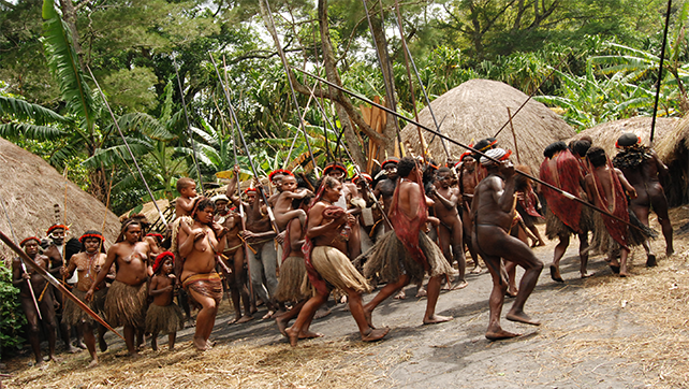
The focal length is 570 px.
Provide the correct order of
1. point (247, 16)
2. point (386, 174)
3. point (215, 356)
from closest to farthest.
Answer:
point (215, 356), point (386, 174), point (247, 16)

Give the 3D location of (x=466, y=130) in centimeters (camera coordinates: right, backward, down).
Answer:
(271, -1256, -142)

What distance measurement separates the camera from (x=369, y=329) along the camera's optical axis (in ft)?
16.2

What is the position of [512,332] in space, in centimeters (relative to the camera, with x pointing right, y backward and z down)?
(130, -437, 107)

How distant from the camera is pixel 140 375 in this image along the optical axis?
16.5 ft

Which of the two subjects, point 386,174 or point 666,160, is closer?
point 386,174

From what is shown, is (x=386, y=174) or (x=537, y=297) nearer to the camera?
(x=537, y=297)

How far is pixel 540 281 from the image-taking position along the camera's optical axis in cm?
639

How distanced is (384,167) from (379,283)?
182cm

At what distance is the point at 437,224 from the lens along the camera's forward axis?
5.99m

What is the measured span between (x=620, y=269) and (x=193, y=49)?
21063 millimetres

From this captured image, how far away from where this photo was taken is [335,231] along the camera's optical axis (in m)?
5.02

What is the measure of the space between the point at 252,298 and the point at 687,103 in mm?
9253

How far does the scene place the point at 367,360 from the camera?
4.36 meters

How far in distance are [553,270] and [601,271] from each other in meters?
0.77

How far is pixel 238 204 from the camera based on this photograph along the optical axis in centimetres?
788

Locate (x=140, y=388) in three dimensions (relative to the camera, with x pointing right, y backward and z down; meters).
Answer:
(-1.67, -4.61, 1.58)

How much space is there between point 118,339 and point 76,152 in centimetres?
813

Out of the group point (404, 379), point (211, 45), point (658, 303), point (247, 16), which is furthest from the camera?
point (211, 45)

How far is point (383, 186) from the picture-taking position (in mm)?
7242

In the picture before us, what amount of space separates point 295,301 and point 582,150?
3.79m

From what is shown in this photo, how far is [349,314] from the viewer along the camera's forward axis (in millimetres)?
6500

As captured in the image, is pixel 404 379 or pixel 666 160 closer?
pixel 404 379
